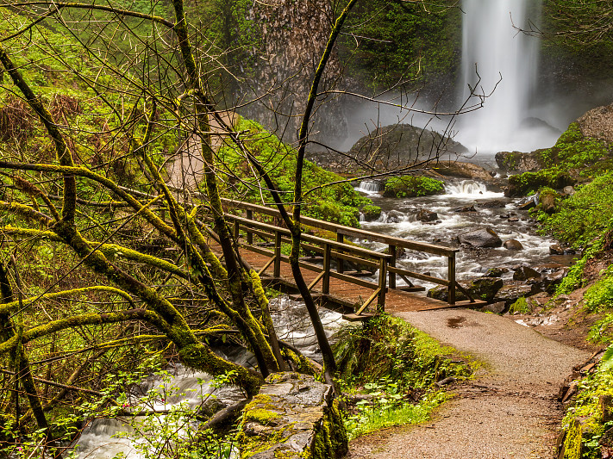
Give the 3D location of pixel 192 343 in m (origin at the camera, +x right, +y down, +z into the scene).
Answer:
(-1.10, 1.10, 5.07)

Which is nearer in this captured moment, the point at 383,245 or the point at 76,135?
the point at 76,135

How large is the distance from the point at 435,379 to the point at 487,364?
0.66 meters

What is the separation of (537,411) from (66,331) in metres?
6.29

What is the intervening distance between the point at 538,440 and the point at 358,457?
1490mm

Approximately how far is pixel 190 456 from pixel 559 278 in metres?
10.1

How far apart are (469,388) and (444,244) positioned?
984 centimetres

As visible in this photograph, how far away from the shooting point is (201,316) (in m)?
6.17

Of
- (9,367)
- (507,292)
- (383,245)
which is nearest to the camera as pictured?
(9,367)

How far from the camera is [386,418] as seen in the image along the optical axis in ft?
17.7

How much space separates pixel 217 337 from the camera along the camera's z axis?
816 centimetres

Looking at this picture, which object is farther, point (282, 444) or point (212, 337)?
point (212, 337)

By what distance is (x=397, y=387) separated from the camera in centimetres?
652

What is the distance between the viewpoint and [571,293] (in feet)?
31.7

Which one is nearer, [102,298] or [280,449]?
[280,449]

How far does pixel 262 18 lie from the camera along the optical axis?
25.7 metres

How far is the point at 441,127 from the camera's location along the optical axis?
107 ft

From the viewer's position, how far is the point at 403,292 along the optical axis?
945 centimetres

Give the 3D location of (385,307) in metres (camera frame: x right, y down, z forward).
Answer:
(1.28, 1.27, 8.43)

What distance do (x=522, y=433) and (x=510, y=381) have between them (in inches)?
59.3

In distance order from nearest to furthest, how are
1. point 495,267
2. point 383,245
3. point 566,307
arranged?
point 566,307 → point 495,267 → point 383,245

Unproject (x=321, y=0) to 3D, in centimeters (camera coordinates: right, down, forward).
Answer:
(68, -1058, 2415)

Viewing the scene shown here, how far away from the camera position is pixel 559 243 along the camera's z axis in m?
14.9
